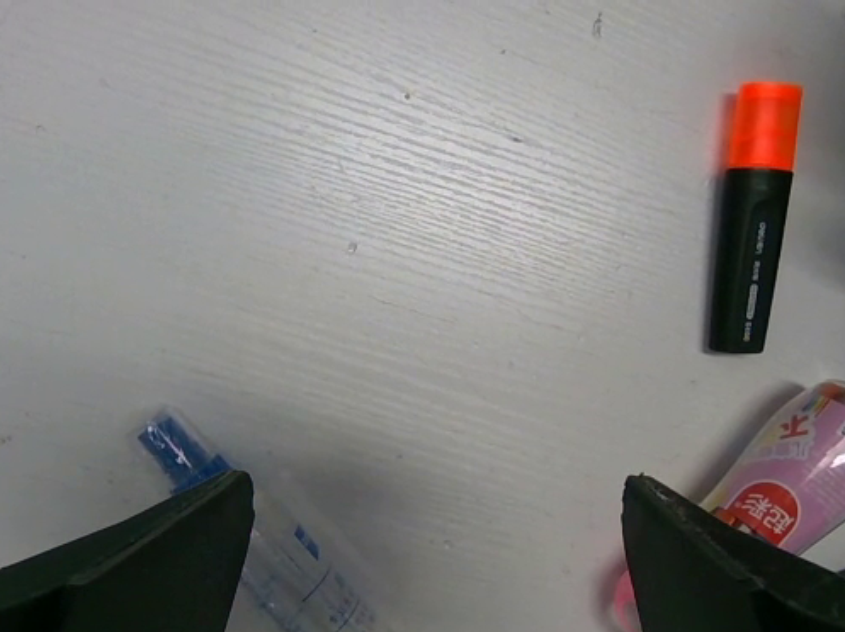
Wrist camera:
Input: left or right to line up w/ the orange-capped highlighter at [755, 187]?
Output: Right, I think.
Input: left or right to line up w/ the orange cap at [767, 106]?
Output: Right, I think.
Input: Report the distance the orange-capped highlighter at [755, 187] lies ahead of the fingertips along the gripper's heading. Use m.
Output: About 0.152 m.
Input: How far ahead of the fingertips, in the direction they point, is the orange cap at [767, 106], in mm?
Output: Something like 172 mm.
